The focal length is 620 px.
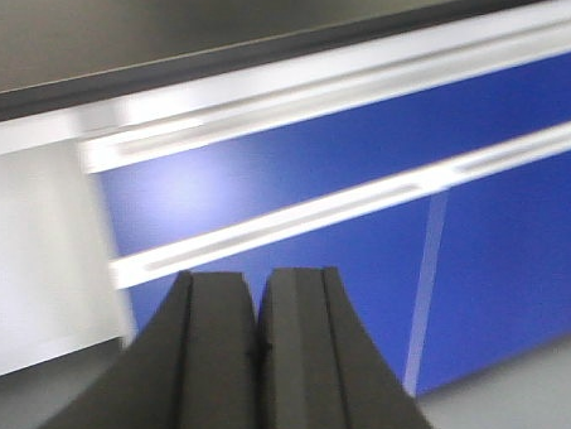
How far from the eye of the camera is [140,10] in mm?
551

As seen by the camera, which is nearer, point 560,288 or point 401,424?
point 401,424

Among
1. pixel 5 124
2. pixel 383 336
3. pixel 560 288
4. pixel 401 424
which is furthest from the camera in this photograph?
pixel 560 288

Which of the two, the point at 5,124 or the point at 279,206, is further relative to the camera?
the point at 279,206

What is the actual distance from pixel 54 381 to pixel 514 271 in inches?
34.73

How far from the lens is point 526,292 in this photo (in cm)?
103.1

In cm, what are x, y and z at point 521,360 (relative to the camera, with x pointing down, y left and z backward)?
(29.1, -47.5, -132.0)

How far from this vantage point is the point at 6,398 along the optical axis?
1259 millimetres

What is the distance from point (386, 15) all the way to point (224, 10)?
0.14 metres

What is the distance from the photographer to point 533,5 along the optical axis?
2.007ft

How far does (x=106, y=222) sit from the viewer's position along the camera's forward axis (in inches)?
22.90

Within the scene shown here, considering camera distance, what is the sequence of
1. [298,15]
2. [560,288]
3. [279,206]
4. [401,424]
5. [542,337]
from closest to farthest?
[401,424]
[298,15]
[279,206]
[560,288]
[542,337]

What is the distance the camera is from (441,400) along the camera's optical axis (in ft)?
4.15

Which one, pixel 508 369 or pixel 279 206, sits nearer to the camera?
pixel 279 206

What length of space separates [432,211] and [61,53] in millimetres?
474

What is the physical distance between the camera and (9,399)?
4.101 feet

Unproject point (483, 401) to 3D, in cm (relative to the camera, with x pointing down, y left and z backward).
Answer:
(36.6, -38.8, -129.0)

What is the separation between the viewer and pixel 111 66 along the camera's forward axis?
18.78 inches

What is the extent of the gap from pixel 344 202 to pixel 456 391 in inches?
29.26

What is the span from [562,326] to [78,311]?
3.086ft

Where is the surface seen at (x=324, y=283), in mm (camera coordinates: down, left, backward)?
(12, -7, -113)

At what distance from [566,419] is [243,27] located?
1.07 m

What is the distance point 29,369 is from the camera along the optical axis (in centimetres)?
134.5
